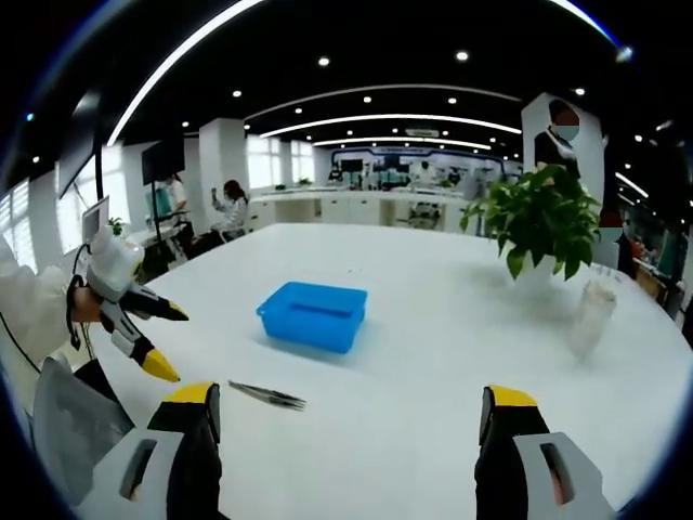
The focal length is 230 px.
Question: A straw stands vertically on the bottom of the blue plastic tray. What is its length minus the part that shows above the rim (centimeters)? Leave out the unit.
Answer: 4.9

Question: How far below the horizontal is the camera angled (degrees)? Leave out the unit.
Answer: 21

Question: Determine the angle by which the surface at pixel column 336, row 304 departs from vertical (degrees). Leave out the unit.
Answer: 12

